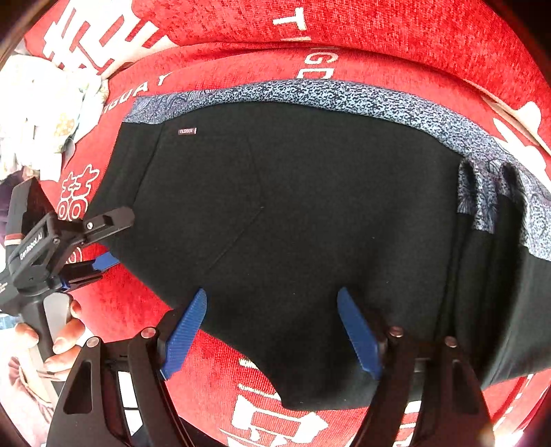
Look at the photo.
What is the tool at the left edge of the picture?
It is a black hand-held gripper with blue pads on its jaw tips.
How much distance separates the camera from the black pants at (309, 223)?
It's about 115 mm away.
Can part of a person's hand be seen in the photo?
Yes, at the left edge.
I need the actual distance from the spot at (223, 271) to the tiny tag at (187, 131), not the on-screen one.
I'd say 118 mm.
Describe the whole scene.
A pair of dark pants with a patterned waistband is spread out on a red cloth with white designs and lettering. Gripper jaws with blue tips reach in from the bottom, and another gripper held by a hand is at the left.
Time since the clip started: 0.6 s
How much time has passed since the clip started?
0.6 s
